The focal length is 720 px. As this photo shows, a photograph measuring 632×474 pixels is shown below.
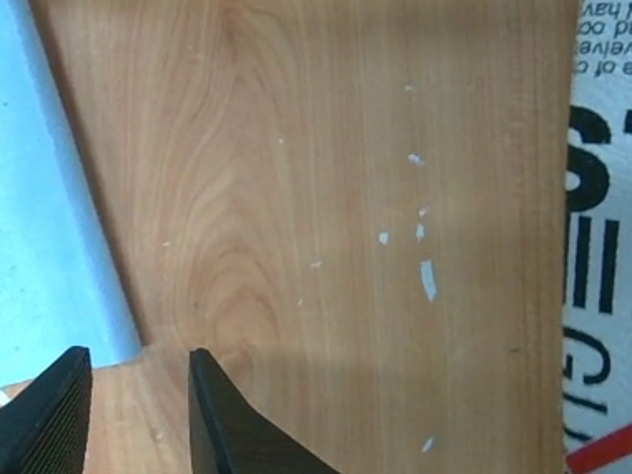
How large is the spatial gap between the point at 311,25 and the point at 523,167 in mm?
53

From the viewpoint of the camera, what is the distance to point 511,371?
0.544 ft

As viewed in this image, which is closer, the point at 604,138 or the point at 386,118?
the point at 604,138

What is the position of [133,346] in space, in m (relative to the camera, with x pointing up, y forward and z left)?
(-0.026, 0.166, 0.044)

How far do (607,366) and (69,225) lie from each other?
0.118 meters

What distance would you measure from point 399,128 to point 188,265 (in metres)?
0.057

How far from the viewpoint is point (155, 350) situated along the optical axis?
173 millimetres

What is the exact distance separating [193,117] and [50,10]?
0.044m

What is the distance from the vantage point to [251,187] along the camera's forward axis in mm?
166

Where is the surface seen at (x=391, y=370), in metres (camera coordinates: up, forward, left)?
(-0.030, 0.168, -0.016)

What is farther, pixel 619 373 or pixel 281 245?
pixel 281 245

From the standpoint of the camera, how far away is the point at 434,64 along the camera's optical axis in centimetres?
15.9

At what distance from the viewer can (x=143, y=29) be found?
164mm

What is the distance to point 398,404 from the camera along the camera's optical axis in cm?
16.9

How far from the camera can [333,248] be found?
0.545 feet

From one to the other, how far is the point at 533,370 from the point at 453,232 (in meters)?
0.034

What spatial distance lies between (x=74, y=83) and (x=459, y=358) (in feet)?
0.360

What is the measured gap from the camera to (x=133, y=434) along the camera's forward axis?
17.7 cm

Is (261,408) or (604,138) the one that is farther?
(261,408)

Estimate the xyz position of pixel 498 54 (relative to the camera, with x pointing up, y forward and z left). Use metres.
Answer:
(0.037, 0.158, -0.036)

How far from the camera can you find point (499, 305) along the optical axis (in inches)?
6.47
